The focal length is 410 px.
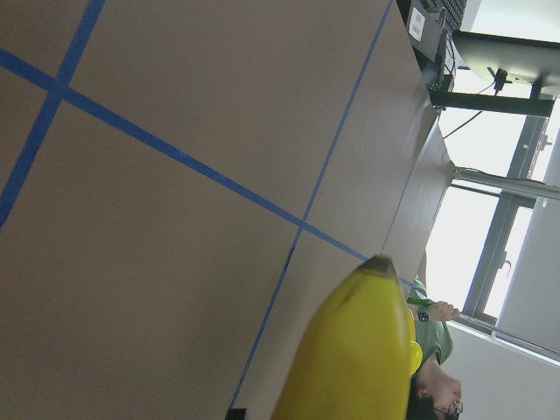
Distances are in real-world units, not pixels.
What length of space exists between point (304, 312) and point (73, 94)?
51.5 cm

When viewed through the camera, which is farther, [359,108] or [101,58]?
[359,108]

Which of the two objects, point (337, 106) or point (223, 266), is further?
point (337, 106)

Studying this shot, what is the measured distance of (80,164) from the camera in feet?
1.014

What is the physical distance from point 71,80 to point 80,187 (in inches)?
3.11

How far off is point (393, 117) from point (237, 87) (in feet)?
1.474

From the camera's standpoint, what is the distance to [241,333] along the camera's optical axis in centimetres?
55.5

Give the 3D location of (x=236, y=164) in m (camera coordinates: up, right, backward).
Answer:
(0.052, -0.049, -0.454)

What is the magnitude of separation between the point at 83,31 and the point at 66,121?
2.54 inches

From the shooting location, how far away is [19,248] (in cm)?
29.0

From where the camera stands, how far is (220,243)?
46.8 centimetres

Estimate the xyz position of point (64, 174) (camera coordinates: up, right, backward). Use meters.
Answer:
(0.028, -0.160, -0.301)

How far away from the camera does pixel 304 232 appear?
0.622 m

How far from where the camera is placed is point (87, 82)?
298 millimetres

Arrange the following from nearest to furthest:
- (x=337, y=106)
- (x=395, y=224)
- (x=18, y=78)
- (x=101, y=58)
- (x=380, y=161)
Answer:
(x=18, y=78)
(x=101, y=58)
(x=337, y=106)
(x=380, y=161)
(x=395, y=224)

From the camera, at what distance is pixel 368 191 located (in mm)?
785

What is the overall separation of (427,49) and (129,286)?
0.874 metres

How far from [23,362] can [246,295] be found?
0.274 metres

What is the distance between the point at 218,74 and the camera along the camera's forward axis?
397 millimetres

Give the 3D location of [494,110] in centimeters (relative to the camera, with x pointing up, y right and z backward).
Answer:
(25.8, 54.7, -103.3)

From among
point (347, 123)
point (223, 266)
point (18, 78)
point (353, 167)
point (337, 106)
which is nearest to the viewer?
point (18, 78)

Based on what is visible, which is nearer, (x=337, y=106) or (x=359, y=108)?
(x=337, y=106)

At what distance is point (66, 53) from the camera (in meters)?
0.280
